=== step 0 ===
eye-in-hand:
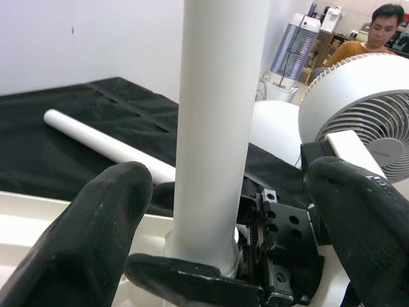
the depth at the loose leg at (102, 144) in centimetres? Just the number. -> 40.1
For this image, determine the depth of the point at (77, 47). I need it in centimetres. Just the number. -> 48.4
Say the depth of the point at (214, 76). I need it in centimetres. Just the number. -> 10.5
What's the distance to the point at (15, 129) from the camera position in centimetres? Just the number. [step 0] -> 41.3
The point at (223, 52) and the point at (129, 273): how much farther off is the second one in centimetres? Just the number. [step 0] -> 2.6
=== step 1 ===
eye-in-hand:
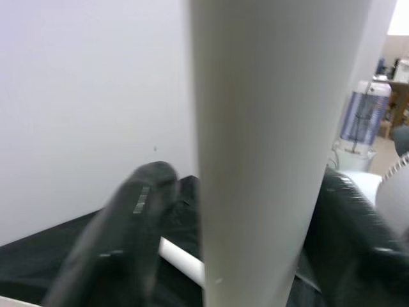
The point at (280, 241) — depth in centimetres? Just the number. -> 6.6
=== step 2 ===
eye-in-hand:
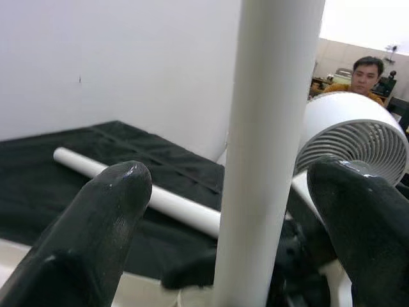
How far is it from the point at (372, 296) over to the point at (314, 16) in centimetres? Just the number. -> 7.9
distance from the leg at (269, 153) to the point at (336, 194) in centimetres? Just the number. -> 2.5
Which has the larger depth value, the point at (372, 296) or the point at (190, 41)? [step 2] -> point at (190, 41)
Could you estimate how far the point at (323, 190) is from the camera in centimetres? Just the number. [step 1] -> 6.9
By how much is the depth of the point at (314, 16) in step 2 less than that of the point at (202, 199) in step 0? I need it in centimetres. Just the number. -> 4.9
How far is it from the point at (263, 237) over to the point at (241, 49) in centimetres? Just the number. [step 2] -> 6.5
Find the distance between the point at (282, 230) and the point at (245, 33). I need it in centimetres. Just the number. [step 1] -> 4.6
